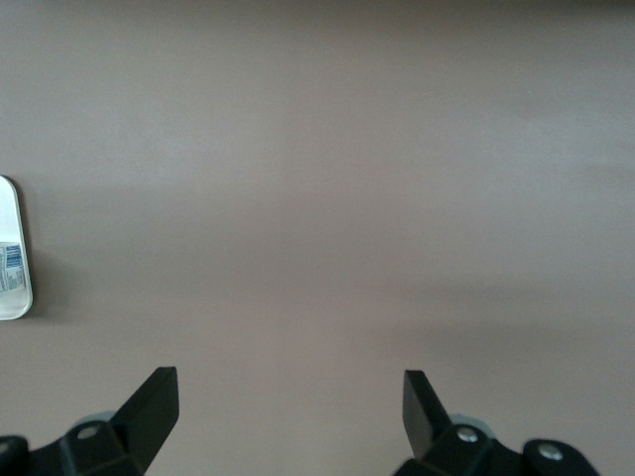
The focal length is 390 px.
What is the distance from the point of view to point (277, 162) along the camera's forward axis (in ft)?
1.853

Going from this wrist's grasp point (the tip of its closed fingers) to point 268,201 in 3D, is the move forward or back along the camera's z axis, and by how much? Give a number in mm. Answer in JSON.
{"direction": "forward", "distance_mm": 408}

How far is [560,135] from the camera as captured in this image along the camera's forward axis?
562 mm

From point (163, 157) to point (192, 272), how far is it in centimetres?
17.6

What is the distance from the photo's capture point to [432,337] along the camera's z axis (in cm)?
59.6

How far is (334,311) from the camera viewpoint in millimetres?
591

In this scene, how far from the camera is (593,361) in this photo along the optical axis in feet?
1.973

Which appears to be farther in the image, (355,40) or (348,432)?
(348,432)

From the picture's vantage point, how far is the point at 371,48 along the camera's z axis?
1.793 feet

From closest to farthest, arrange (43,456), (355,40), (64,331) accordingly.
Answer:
(43,456), (355,40), (64,331)

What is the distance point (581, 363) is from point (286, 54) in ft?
2.154

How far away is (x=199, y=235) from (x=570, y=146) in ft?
1.859

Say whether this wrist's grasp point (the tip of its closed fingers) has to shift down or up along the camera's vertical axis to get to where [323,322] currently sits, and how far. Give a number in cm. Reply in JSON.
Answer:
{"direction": "down", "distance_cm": 6.9}

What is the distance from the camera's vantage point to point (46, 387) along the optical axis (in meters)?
0.603

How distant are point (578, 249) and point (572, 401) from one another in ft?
0.806

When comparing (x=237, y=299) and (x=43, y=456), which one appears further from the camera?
(x=237, y=299)

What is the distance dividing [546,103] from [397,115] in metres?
0.219

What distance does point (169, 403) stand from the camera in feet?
0.468

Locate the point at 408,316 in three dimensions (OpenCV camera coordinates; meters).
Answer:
(0.136, 0.119, 0.592)

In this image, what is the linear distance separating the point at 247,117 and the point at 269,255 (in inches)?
8.06

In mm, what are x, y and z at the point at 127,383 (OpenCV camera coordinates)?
(-305, 228, 603)

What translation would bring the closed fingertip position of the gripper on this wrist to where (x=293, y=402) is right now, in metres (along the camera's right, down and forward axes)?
(-0.032, 0.199, 0.444)

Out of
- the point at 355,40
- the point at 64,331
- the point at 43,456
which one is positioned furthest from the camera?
the point at 64,331

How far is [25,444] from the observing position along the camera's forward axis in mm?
107

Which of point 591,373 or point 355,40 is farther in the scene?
point 591,373

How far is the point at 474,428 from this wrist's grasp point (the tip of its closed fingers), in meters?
0.079

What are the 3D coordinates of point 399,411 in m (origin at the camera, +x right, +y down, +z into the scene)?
(0.127, 0.274, 0.610)
